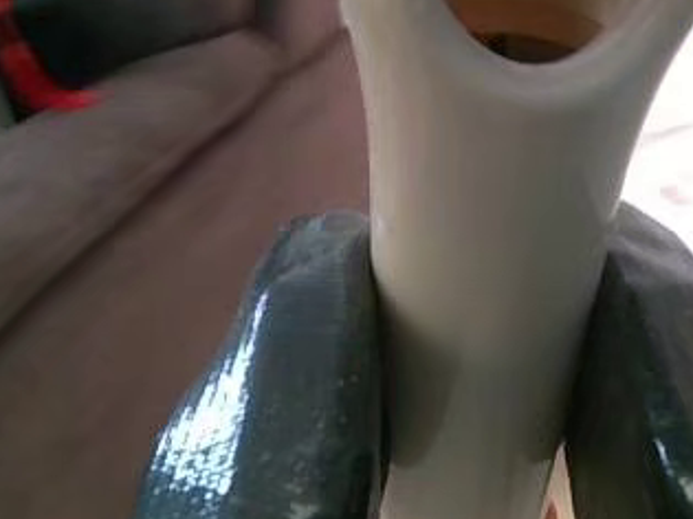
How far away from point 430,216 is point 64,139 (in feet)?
2.84

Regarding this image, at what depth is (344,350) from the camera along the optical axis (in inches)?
2.82

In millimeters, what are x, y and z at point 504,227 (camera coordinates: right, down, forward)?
(12, -2, 68)

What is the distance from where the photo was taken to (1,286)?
0.80 m

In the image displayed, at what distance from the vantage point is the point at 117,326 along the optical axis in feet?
2.91

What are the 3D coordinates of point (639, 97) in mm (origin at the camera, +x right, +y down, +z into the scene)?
(22, -12, 64)

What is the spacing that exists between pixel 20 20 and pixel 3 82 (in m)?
0.09

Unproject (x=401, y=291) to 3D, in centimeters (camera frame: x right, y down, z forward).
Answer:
(0.5, 0.3, 7.7)

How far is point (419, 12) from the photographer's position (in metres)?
0.06

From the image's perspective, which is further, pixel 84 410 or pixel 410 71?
pixel 84 410

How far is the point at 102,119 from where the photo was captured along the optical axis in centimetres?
90.8

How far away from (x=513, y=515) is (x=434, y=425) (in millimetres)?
19

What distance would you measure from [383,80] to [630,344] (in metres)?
0.03

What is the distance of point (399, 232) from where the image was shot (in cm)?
7.4

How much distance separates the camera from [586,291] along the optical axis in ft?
0.25

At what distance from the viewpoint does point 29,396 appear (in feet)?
2.71

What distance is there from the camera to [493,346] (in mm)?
77

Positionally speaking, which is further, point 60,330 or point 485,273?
point 60,330

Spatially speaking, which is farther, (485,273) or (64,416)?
(64,416)

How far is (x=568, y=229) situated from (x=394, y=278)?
16 millimetres
